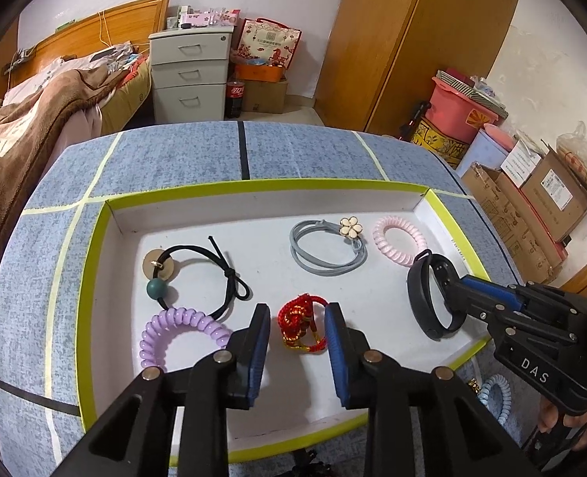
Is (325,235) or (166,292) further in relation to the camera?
(325,235)

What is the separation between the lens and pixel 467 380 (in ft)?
0.413

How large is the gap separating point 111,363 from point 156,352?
1.23 inches

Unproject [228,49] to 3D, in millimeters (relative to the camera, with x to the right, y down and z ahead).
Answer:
(-298, -873, 824)

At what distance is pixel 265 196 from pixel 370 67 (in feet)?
3.413

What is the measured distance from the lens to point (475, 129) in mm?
720

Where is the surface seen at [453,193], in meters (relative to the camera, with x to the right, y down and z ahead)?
(0.224, -0.065, 0.280)

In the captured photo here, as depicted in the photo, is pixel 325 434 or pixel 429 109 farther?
pixel 429 109

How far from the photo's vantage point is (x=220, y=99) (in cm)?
104.4

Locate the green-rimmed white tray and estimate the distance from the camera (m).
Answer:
(261, 185), 0.161 m

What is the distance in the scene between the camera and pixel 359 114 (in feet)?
3.199

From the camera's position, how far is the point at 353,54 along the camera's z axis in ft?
3.063

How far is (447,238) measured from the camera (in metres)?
0.193

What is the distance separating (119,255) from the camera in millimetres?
133

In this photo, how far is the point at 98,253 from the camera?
0.360 ft

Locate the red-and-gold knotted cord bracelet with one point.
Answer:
(303, 324)

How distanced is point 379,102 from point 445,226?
0.888m

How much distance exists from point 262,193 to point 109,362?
0.482 feet

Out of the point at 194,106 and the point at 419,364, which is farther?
the point at 194,106
